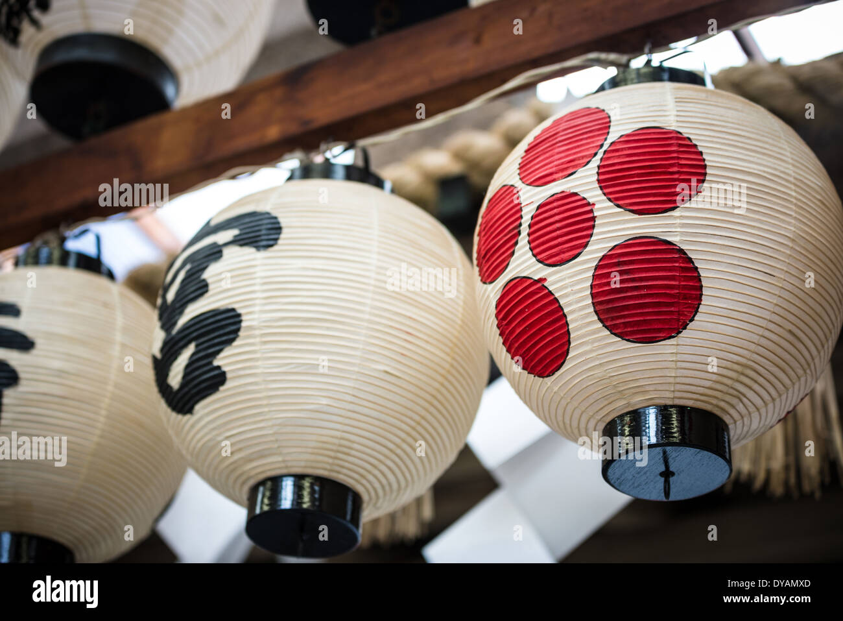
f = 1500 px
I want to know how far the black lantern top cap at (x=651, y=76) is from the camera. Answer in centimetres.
128.9 centimetres from the camera.

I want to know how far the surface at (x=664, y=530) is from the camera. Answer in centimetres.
182.8 centimetres from the camera.

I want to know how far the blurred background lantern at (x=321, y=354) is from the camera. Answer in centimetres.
127.7 centimetres from the camera.

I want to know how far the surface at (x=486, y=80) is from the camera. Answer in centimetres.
151.1 centimetres from the camera.

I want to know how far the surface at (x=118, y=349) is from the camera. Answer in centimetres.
152.0 centimetres from the camera.

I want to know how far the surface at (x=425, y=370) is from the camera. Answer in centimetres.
132.0 centimetres from the camera.

